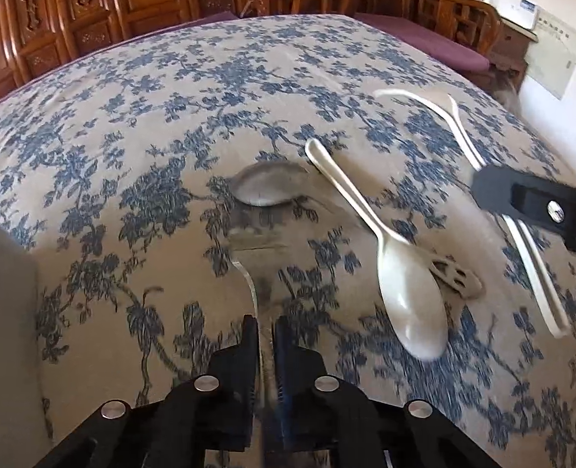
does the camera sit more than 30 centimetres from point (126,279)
nope

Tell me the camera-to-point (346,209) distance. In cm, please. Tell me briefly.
The camera is 17.1 centimetres from point (346,209).

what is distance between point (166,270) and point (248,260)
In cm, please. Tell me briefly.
I get 4.3 centimetres.

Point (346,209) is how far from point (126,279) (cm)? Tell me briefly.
approx 12.8 centimetres

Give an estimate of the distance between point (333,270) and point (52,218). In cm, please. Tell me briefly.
Roughly 19.0 centimetres in a straight line.

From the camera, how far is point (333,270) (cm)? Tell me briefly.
About 14.9 centimetres.

